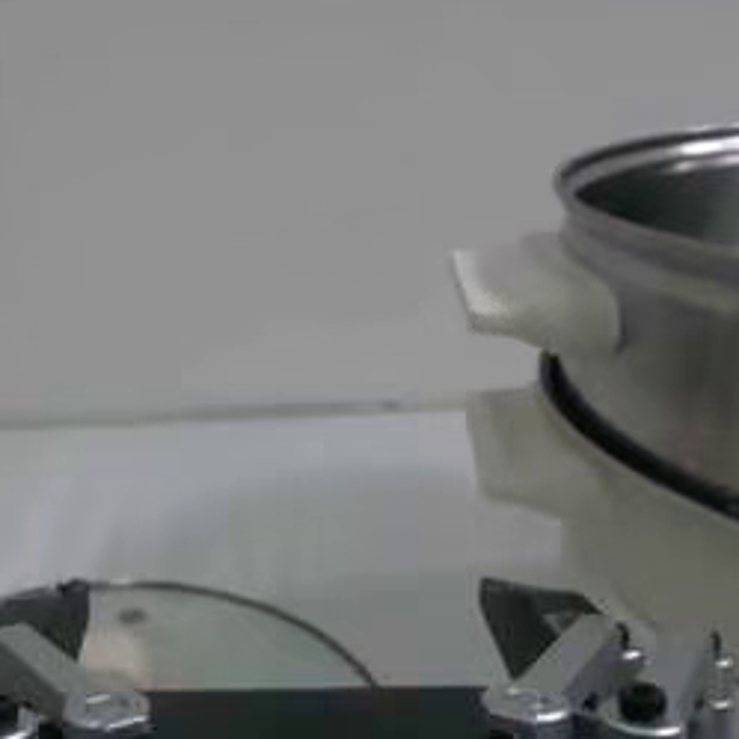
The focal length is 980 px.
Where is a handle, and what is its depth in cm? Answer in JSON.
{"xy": [535, 295], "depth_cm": 30.8}
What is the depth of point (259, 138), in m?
0.659
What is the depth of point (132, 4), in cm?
63.3
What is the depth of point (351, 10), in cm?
62.7
